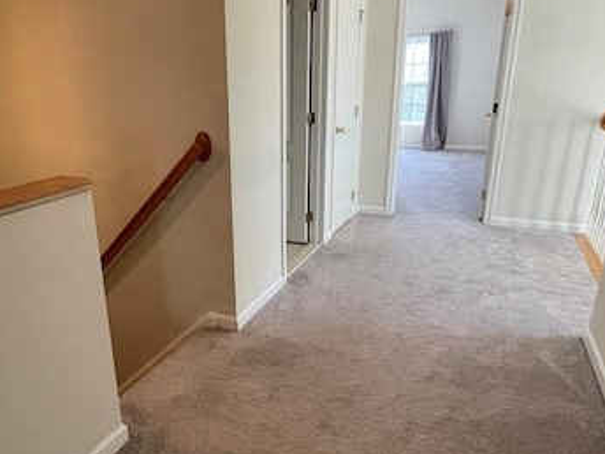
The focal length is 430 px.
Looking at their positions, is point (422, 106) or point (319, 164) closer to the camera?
point (319, 164)

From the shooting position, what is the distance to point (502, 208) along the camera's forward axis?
4.11 metres

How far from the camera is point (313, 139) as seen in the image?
3.29 m

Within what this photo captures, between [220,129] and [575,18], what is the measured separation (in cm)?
306

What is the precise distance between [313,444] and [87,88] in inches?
79.2

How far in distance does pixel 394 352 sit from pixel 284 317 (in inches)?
24.6

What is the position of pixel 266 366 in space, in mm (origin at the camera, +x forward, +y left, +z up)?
(2047, 192, -661)

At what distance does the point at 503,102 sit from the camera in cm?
388

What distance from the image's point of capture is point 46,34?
2.14 m

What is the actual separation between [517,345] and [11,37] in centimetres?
316

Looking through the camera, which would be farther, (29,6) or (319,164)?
(319,164)

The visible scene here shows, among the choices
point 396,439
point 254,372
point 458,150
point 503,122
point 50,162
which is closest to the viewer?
point 396,439

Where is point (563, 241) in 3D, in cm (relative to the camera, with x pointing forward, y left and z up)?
(379, -199, -12)

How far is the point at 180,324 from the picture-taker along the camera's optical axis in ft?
7.92

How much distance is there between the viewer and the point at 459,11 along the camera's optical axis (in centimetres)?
774

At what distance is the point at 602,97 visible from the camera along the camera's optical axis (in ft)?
12.1

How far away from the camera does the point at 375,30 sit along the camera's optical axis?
4.00 meters

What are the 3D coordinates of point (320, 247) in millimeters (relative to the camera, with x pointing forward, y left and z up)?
(3529, -106, -163)

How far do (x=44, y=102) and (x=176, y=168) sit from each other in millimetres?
992

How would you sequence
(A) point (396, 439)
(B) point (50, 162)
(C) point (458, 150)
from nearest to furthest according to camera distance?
(A) point (396, 439) < (B) point (50, 162) < (C) point (458, 150)

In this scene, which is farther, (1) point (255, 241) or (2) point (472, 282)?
(2) point (472, 282)

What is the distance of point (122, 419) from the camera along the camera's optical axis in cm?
163

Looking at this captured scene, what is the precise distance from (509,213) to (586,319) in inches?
65.3
